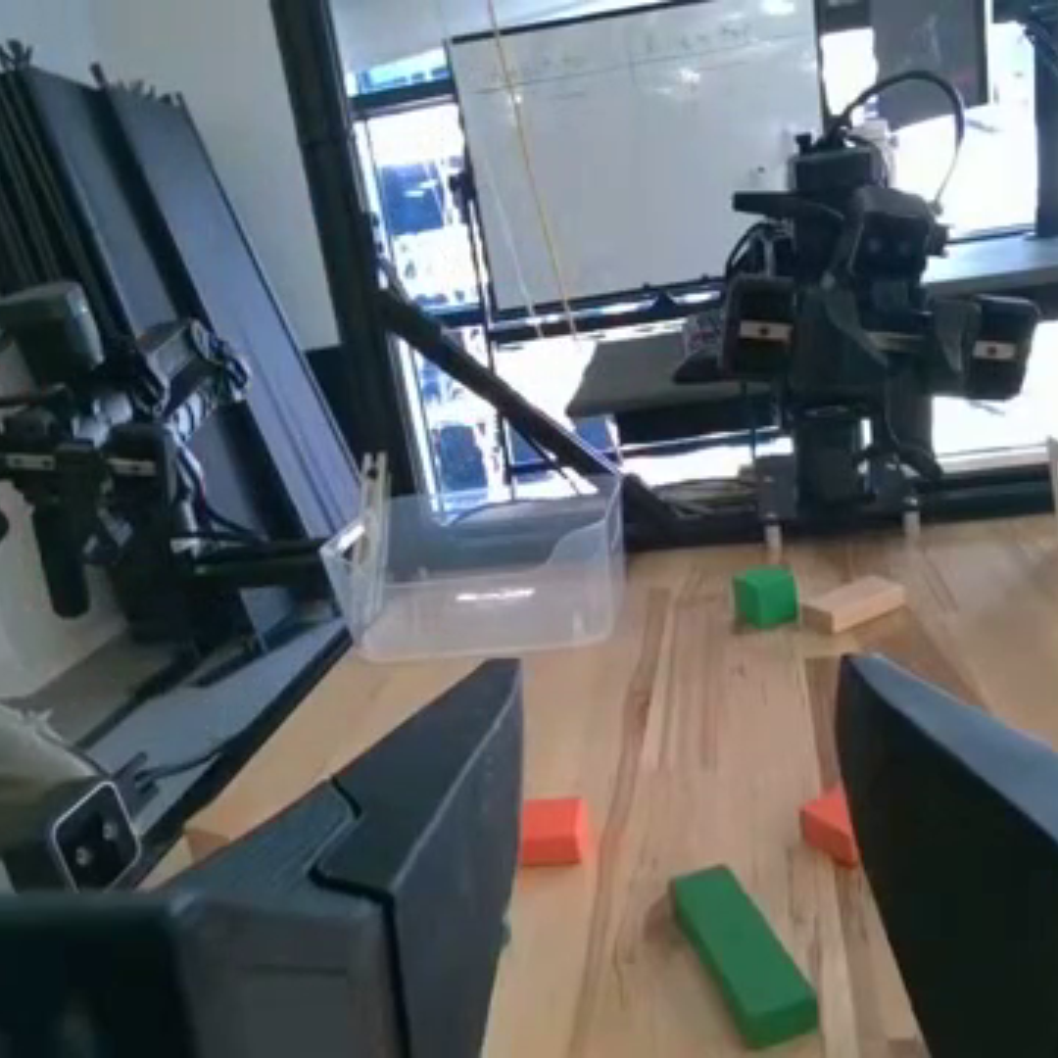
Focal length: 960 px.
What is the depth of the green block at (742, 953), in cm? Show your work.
Real size ≈ 2.6 cm
Edge pixels: (710, 972), (774, 937)
Size in the image = √((774 - 710)² + (972 - 937)²) = 73 px
Depth = focal length · real size / size in the image = 960 · 2.6 / 73 = 34.2 cm
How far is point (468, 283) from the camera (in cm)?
341.0
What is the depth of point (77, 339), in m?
0.698
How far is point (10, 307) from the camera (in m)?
0.679
